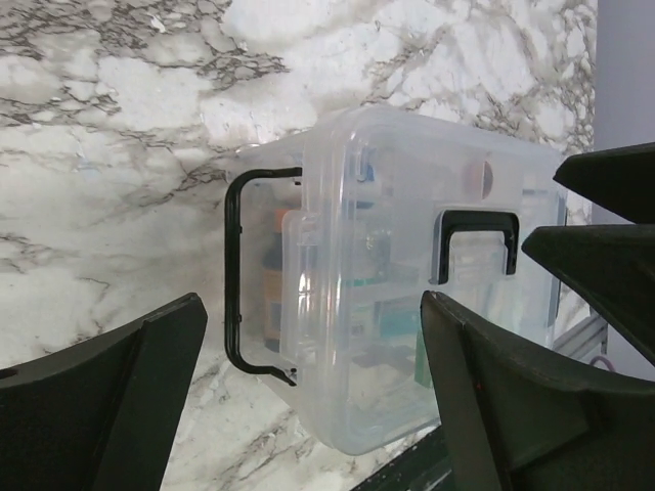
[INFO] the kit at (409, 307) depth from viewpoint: 21 centimetres
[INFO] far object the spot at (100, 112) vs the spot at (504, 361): The spot at (100, 112)
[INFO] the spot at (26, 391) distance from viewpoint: 6 centimetres
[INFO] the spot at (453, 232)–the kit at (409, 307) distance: 5 centimetres
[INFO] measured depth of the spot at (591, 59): 59 centimetres
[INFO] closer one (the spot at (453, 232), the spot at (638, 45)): The spot at (453, 232)
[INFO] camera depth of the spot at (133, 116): 24 centimetres
